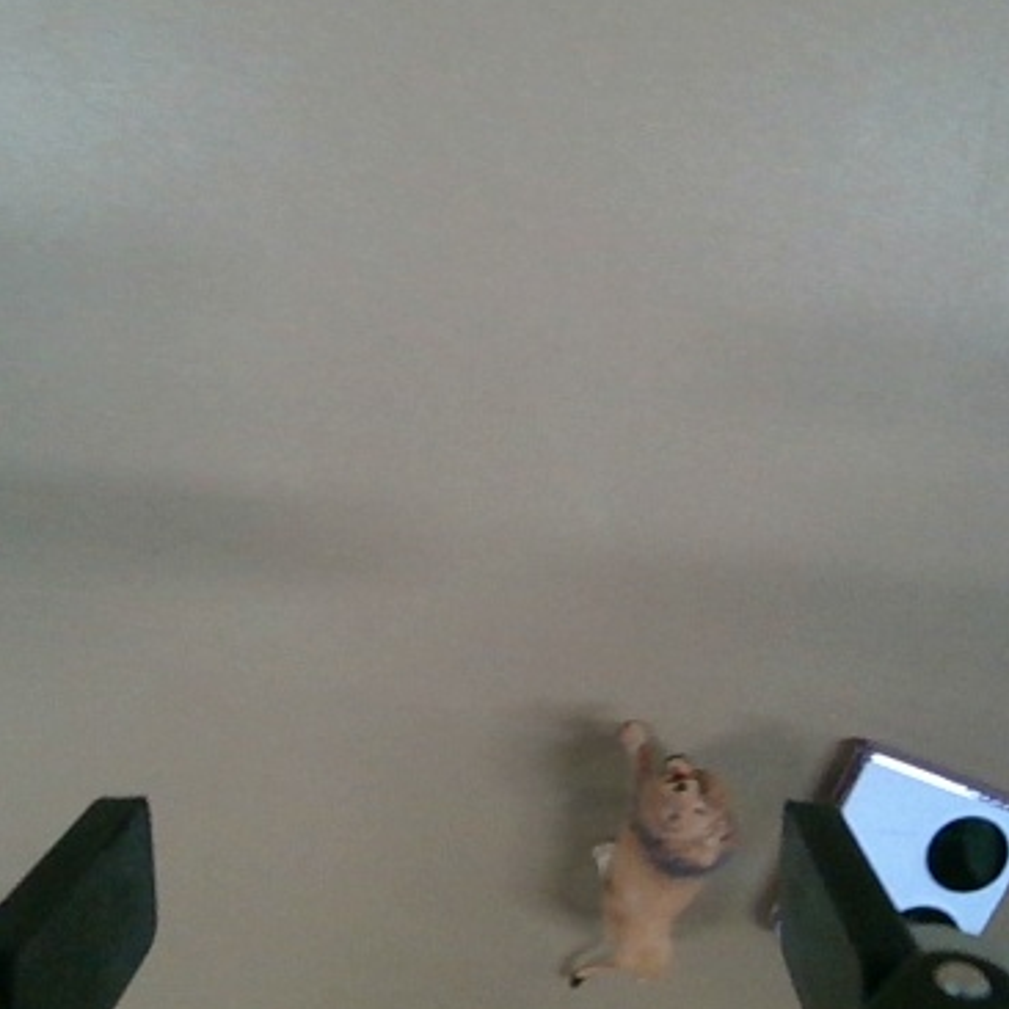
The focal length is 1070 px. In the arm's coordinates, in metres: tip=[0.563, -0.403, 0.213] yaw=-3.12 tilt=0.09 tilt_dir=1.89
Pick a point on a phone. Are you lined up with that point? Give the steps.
Phone: at (938, 839)
Where the gripper would land: (490, 533)
Error right in the picture ≈ 0.163 m
Error up in the picture ≈ -0.119 m
Picture right, in the arm's axes = (cos(yaw), sin(yaw)) = (cos(-3.12), sin(-3.12)) = (-1.000, -0.022)
Picture up, in the arm's axes = (-sin(yaw), cos(yaw)) = (0.022, -1.000)
Move = error right · picture right + error up · picture up = 0.163 · (-1.000, -0.022) + (-0.119) · (0.022, -1.000) = (-0.166, 0.115) m
Target = tip + move = (0.563, -0.403) + (-0.166, 0.115) = (0.397, -0.288) m
Distance to move = √((-0.166)² + 0.115²) = 0.202 m
Lined up (within 0.02 m)? 0.202 ≥ 0.02, so no
